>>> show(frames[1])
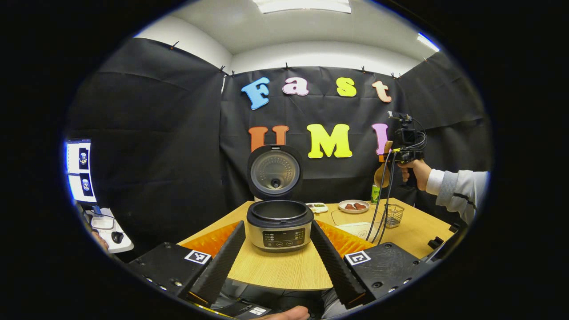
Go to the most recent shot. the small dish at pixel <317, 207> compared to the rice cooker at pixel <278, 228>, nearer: The rice cooker
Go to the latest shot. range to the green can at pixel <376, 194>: 73 cm
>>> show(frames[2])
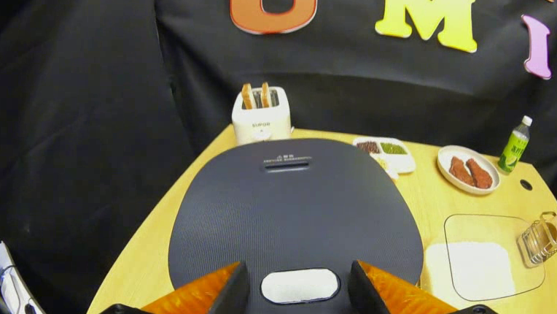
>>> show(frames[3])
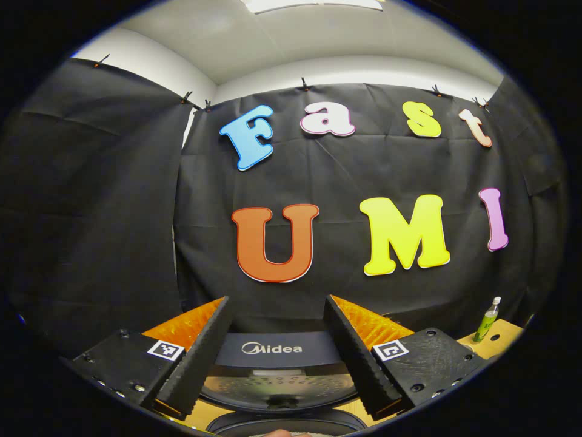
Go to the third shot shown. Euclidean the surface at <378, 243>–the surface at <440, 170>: 44 cm
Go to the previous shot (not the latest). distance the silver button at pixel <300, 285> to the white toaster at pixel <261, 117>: 36 cm
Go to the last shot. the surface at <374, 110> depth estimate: 67 cm
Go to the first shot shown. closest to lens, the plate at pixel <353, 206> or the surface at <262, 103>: The plate at pixel <353, 206>
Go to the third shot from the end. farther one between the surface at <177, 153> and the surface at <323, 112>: The surface at <323, 112>
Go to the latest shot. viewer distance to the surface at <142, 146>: 55 cm
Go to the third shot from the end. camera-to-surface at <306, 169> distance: 102 cm
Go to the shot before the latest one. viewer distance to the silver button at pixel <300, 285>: 12 cm
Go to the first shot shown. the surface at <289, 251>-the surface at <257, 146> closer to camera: The surface at <289, 251>
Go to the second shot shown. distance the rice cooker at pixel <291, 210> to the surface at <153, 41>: 79 cm
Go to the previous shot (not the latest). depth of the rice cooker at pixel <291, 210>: 18 cm
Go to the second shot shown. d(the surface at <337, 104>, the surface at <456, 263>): 59 cm
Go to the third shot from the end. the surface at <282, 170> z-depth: 54 cm
